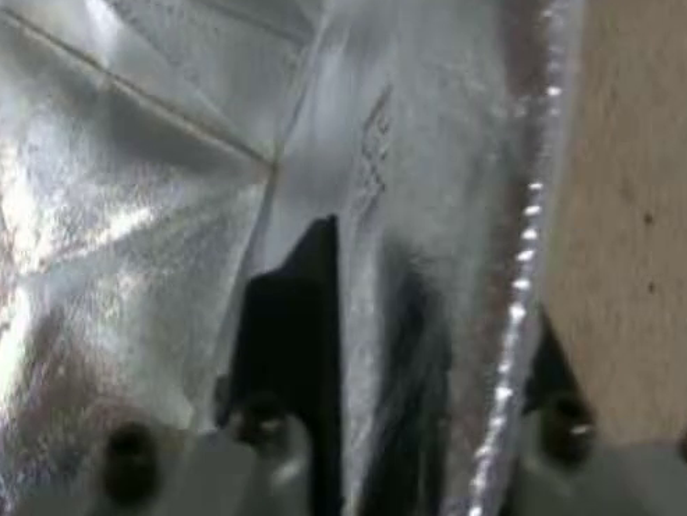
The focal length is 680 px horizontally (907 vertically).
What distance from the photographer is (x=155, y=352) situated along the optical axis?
30.6 cm

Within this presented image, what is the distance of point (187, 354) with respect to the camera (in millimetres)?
309

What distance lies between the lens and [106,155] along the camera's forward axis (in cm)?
32.2

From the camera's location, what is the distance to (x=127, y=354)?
0.30 meters

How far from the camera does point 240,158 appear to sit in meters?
0.34

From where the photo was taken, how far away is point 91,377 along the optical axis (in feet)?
0.97

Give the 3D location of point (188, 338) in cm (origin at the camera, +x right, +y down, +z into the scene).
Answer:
(-7.3, 2.8, 31.1)

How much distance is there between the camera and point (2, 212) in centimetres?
30.5

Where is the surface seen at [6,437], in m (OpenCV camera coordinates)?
(-0.146, 0.058, 0.284)

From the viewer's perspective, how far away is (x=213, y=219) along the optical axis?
327 millimetres

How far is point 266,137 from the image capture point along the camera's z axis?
32.2 centimetres

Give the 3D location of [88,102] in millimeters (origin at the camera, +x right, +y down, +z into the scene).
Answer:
(-126, -57, 325)
